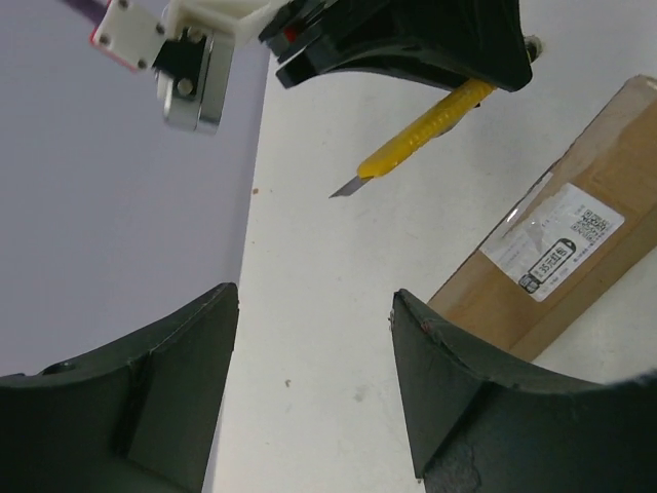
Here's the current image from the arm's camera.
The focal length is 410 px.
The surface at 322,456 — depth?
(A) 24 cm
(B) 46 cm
B
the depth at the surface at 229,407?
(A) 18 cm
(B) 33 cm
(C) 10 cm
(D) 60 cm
D
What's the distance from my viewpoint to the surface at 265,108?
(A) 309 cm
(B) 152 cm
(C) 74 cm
C
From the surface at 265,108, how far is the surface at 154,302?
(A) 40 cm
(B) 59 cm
A
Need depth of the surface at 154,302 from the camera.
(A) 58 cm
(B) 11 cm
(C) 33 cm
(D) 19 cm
A
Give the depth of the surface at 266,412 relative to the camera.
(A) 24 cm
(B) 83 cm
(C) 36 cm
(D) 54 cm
D
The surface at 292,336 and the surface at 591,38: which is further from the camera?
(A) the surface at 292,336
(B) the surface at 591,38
A
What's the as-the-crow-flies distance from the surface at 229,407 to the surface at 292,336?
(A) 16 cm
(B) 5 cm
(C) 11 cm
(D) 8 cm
A
